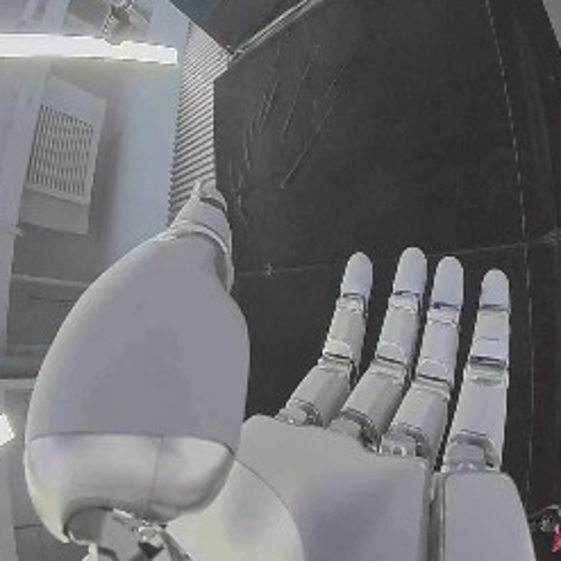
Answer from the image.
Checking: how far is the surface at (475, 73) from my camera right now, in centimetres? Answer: Close to 63.0 cm.
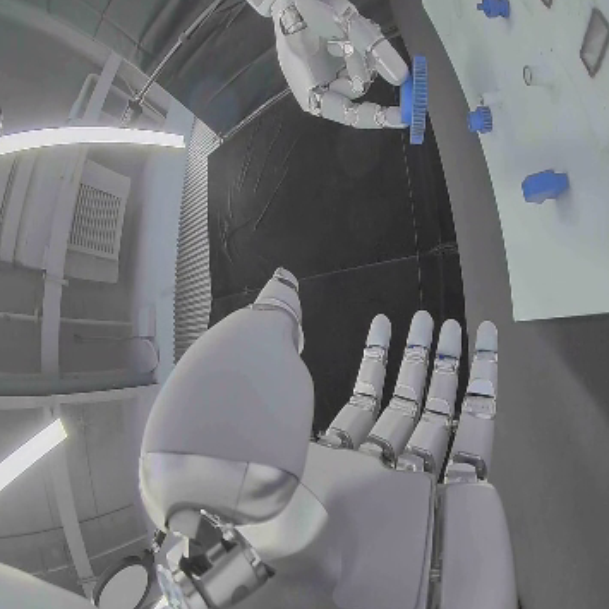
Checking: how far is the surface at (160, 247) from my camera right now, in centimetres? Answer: Close to 190.8 cm.
